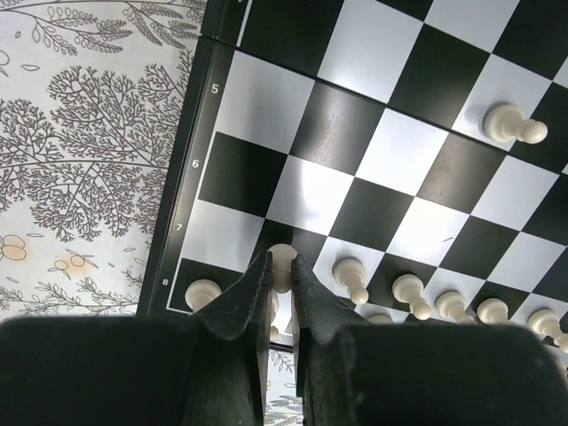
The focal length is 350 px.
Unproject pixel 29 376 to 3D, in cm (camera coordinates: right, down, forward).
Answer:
(-2.3, 1.4, 3.1)

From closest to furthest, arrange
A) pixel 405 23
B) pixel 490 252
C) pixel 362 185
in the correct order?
pixel 405 23 → pixel 362 185 → pixel 490 252

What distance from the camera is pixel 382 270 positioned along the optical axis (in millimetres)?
178

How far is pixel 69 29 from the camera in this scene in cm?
13.6

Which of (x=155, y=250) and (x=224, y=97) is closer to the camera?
(x=224, y=97)

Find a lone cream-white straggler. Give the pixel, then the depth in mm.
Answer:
(511, 124), 138 mm

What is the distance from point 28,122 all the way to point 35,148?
0.011 m

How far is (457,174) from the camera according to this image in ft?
0.519

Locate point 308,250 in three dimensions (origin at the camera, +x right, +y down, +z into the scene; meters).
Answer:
(0.011, 0.017, 0.169)

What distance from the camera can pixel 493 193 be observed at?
164 millimetres

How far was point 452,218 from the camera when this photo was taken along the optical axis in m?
0.168

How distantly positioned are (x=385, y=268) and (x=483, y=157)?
6.9 centimetres

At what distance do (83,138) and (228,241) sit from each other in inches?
3.14

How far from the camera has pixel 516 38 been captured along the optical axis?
0.443 ft

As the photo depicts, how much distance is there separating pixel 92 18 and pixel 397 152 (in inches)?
5.34

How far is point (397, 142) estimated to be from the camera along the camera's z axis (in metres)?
0.149

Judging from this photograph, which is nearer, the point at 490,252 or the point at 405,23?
the point at 405,23

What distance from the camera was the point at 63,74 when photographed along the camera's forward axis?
0.468 ft
